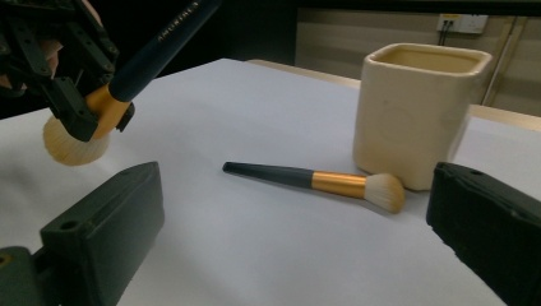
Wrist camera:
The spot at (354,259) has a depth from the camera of 196 mm.
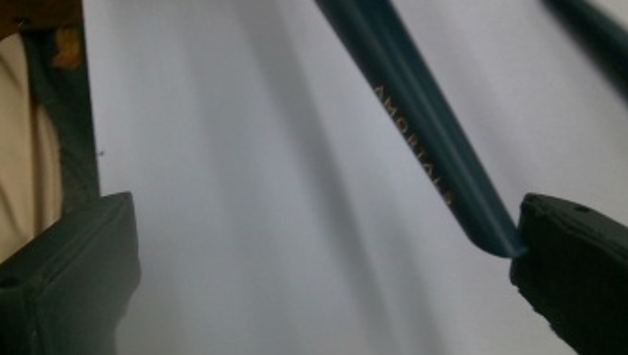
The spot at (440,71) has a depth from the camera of 179 mm.
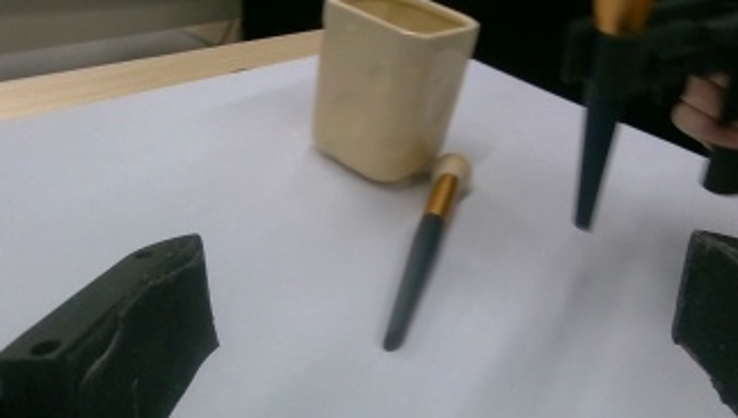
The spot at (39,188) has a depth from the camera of 285 mm.
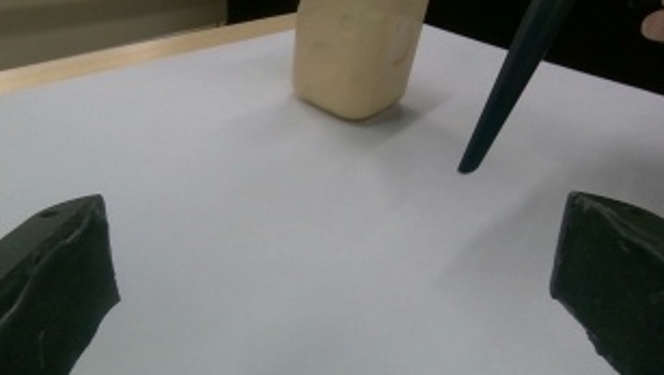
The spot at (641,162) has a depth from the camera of 402 mm.
